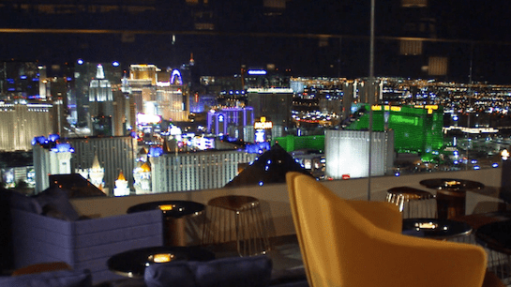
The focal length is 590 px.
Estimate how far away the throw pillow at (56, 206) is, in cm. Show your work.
Endpoints: (50, 187), (69, 221)
Real size ~ 29.7 cm
Size in pixels = sqrt((69 - 50)**2 + (221 - 187)**2) = 39 px
Depth = focal length * real size / size in pixels = 590 * 29.7 / 39 = 449.3 cm
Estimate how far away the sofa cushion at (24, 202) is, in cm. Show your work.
Endpoints: (8, 199), (42, 207)
Real size ~ 26.1 cm
Size in pixels = sqrt((42 - 8)**2 + (207 - 199)**2) = 35 px
Depth = focal length * real size / size in pixels = 590 * 26.1 / 35 = 440.0 cm
